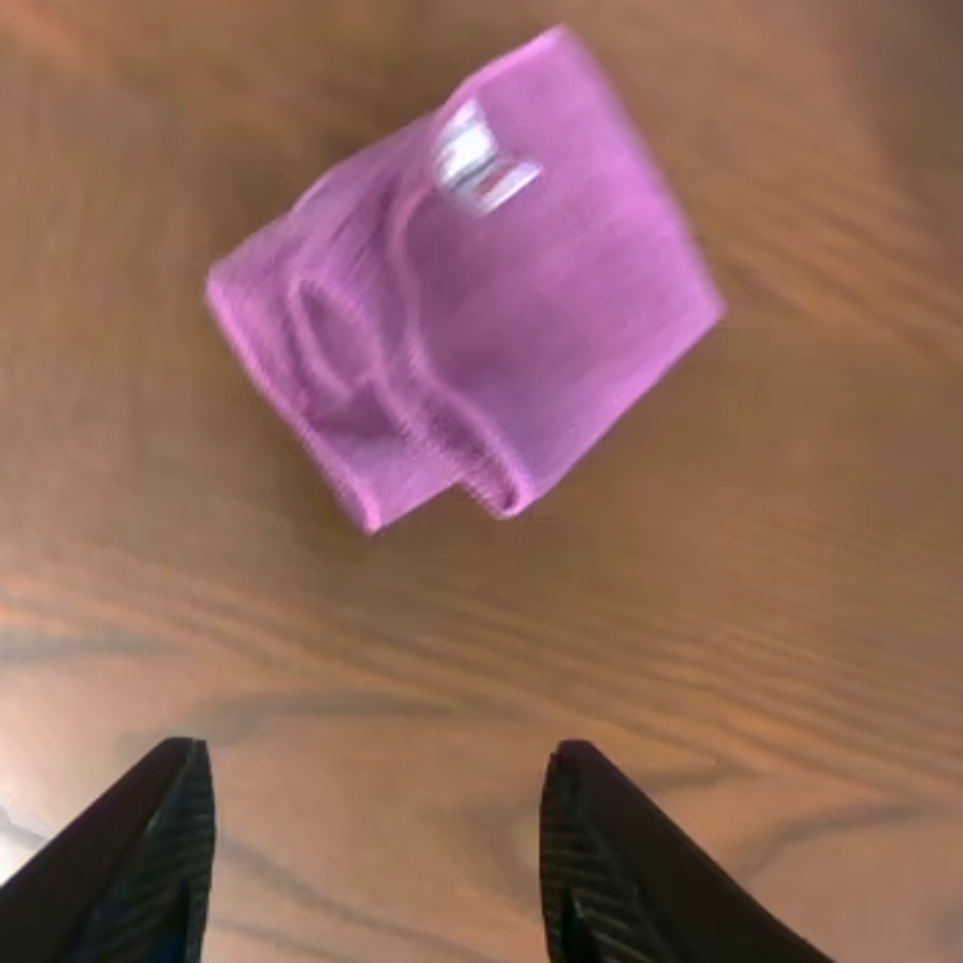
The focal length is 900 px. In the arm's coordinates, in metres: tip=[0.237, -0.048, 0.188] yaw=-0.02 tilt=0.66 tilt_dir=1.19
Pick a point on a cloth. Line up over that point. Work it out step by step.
Cloth: pixel (469, 298)
Going straight down, the gripper lands at: (198, 668)
Offset right in the picture ~ 0.078 m
Offset up in the picture ~ 0.119 m
Picture right, in the arm's axes = (cos(yaw), sin(yaw)) = (cos(-0.02), sin(-0.02)) = (1.000, -0.020)
Picture up, in the arm's axes = (-sin(yaw), cos(yaw)) = (0.020, 1.000)
Move = offset right * picture right + offset up * picture up = 0.078 * (1.000, -0.020) + 0.119 * (0.020, 1.000) = (0.080, 0.117) m
Goal = tip + move = (0.237, -0.048) + (0.080, 0.117) = (0.317, 0.069) m
Length of the move = sqrt(0.080**2 + 0.117**2) = 0.142 m
Already lined up (within 0.02 m)? 0.142 >= 0.02, so no
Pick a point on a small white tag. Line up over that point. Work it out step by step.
Small white tag: pixel (482, 177)
Going straight down, the gripper lands at: (198, 668)
Offset right in the picture ~ 0.079 m
Offset up in the picture ~ 0.157 m
Picture right, in the arm's axes = (cos(yaw), sin(yaw)) = (cos(-0.02), sin(-0.02)) = (1.000, -0.020)
Picture up, in the arm's axes = (-sin(yaw), cos(yaw)) = (0.020, 1.000)
Move = offset right * picture right + offset up * picture up = 0.079 * (1.000, -0.020) + 0.157 * (0.020, 1.000) = (0.082, 0.155) m
Goal = tip + move = (0.237, -0.048) + (0.082, 0.155) = (0.319, 0.107) m
Length of the move = sqrt(0.082**2 + 0.155**2) = 0.175 m
Already lined up (within 0.02 m)? 0.175 >= 0.02, so no
